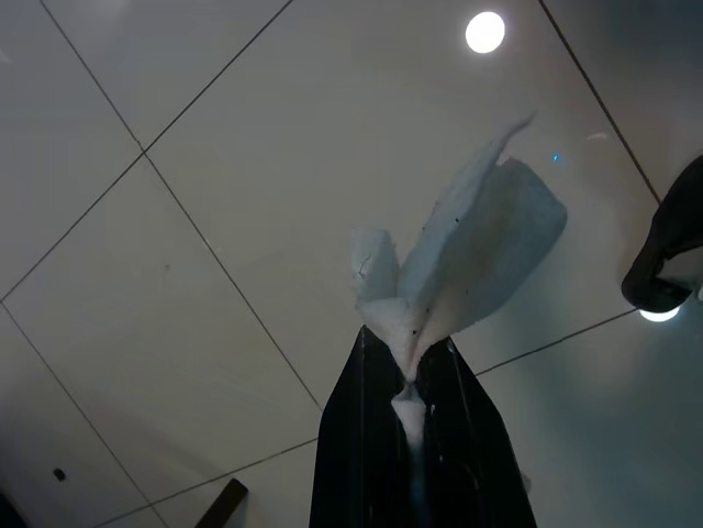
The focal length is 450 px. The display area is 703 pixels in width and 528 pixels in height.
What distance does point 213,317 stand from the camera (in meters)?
0.850

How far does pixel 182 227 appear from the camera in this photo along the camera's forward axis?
0.830 m

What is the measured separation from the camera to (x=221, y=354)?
862 mm

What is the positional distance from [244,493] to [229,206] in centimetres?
59.3

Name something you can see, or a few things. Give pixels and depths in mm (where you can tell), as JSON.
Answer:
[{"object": "floor", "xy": [165, 165], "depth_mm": 812}, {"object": "paper scrap", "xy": [461, 259]}]

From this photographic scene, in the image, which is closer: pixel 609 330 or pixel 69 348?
pixel 609 330

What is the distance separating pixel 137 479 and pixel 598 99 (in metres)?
1.150

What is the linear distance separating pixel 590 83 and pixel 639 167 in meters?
0.127

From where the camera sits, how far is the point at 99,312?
911 millimetres

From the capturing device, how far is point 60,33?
2.652 ft

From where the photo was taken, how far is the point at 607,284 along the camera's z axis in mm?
630

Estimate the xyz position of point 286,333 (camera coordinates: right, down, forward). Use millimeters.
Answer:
(-128, 131, 818)

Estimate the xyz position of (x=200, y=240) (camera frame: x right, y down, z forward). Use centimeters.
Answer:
(-28.7, -4.0, 82.7)

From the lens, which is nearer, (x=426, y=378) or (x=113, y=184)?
(x=426, y=378)

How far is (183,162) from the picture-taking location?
80.2 centimetres

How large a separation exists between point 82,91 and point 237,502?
2.801 feet

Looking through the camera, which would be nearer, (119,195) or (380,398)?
(380,398)

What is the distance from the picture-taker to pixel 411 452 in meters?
0.070
